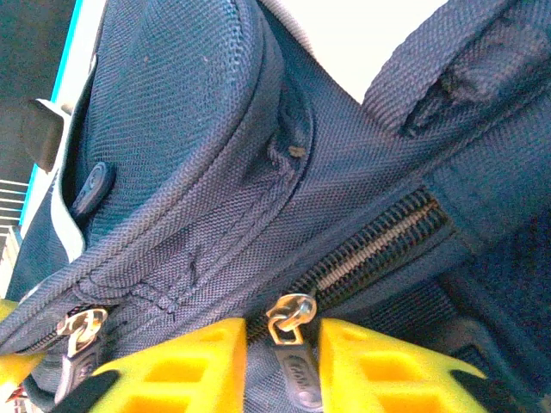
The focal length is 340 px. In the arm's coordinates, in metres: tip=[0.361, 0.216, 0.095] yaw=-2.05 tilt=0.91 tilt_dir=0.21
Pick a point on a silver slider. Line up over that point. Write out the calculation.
Silver slider: pixel (290, 311)
Where the gripper would land: (281, 335)
Offset right in the image ≈ 0.007 m
Offset up in the image ≈ 0.007 m
Image right, in the arm's axes = (cos(yaw), sin(yaw)) = (cos(-2.05), sin(-2.05)) = (-0.461, -0.887)
Image up, in the arm's axes = (-sin(yaw), cos(yaw)) = (0.887, -0.461)
Move = offset right · image right + offset up · image up = 0.007 · (-0.461, -0.887) + 0.007 · (0.887, -0.461) = (0.003, -0.009) m
New position = tip + move = (0.361, 0.216) + (0.003, -0.009) = (0.364, 0.207) m
Distance to move = √(0.003² + (-0.009)²) = 0.009 m
Lined up before moving (within 0.02 m)? 0.009 < 0.02, so yes
